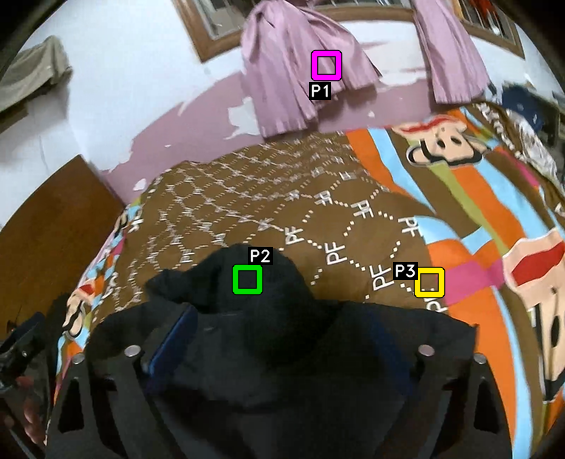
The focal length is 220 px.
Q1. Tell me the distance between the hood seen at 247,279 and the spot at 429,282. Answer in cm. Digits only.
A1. 21.1

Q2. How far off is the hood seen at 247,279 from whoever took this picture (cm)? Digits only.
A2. 25.7

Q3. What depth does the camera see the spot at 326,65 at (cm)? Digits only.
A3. 52.7

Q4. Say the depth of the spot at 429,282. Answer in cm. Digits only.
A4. 19.2

